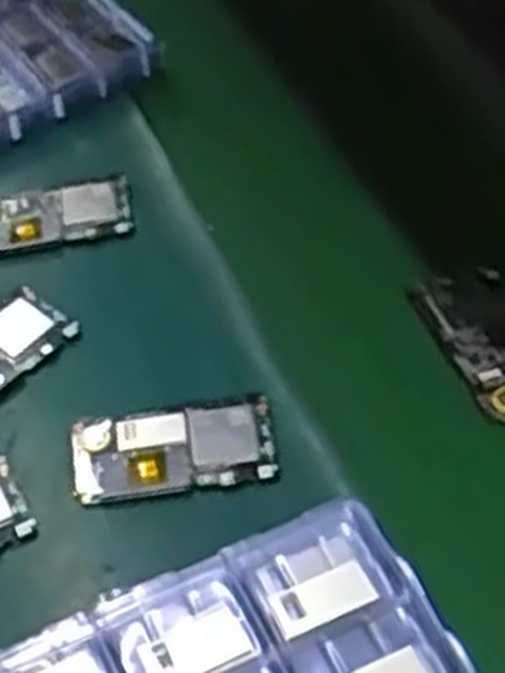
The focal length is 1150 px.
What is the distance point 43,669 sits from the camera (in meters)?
0.47

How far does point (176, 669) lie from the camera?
0.47 m

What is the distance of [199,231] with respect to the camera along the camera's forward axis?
2.560ft

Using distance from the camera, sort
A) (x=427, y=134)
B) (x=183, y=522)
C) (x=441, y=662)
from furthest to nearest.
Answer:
(x=427, y=134) → (x=183, y=522) → (x=441, y=662)

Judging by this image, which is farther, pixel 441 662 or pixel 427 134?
pixel 427 134

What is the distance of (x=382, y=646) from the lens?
46.8 cm

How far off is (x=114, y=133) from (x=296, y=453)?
29.8 cm

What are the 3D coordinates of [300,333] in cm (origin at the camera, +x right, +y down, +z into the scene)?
(5.7, -0.3, 138.6)

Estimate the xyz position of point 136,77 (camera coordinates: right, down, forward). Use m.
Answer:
(-0.086, -0.189, 0.856)

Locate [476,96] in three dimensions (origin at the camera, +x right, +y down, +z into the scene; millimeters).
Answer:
(237, -253, 1263)

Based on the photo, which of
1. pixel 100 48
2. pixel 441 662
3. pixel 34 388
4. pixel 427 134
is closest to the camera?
pixel 441 662

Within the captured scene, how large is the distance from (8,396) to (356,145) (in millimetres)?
705

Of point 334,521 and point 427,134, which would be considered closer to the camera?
point 334,521

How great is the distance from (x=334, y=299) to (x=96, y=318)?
0.66 metres

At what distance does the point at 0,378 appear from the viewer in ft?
2.35

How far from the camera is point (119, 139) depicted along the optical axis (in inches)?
32.63

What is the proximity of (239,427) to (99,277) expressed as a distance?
16.0 centimetres

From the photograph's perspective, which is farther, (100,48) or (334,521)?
(100,48)

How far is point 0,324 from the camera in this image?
0.74m

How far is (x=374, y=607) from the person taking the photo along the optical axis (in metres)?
0.47

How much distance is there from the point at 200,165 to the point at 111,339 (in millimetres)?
645

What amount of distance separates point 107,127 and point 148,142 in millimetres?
49

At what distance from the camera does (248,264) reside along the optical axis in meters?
1.38
